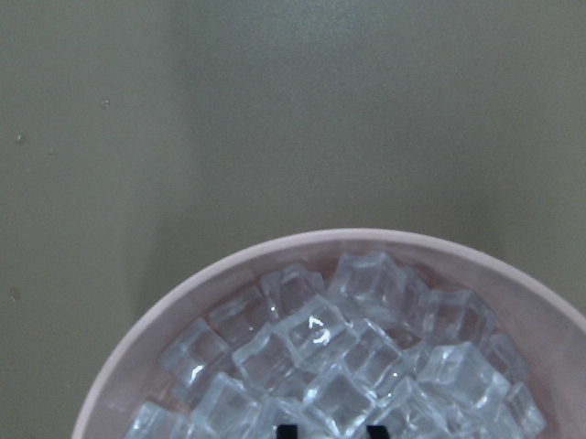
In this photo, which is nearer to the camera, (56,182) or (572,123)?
(572,123)

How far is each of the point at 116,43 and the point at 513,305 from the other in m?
0.25

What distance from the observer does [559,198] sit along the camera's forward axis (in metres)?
0.22

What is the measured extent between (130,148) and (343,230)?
129 mm

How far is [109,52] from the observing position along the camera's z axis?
0.24m

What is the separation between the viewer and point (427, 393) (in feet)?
0.55

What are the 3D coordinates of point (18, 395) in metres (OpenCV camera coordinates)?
(-0.161, 0.104, 0.247)

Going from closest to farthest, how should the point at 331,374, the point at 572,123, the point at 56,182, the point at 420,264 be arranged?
the point at 331,374
the point at 420,264
the point at 572,123
the point at 56,182

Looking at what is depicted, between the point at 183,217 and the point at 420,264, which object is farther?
the point at 183,217

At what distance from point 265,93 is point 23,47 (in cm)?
14.7

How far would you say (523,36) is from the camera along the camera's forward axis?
8.81 inches

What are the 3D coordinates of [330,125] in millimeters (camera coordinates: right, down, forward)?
(20, -51, 232)

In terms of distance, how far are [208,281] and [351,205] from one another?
0.09 metres

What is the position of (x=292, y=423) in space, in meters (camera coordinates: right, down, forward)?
(-0.001, 0.081, 0.166)

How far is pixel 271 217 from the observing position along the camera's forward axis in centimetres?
23.4

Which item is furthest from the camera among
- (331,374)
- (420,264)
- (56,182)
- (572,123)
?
(56,182)

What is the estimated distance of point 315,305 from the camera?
0.600ft

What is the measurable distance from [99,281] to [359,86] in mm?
183

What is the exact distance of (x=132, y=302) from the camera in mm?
241

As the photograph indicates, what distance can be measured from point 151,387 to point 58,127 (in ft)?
0.52

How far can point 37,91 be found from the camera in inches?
9.67

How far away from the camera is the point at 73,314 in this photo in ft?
0.80
